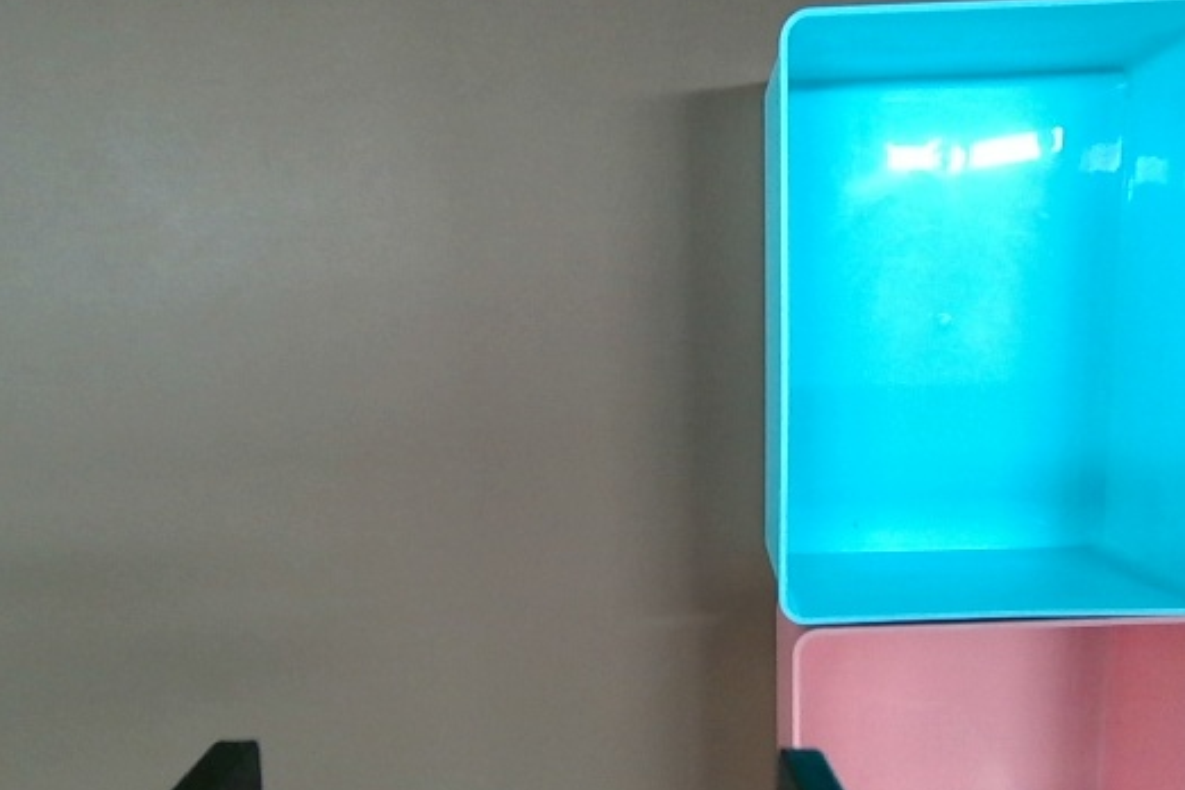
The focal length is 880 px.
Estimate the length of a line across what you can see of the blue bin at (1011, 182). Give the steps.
True size ≈ 32.2 cm
Opposite edges: (1019, 1), (1019, 616)
Apparent size = 616 - 1 = 615 px
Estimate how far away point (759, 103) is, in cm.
53.4
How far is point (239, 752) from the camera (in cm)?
14.3
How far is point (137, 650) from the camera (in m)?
0.600
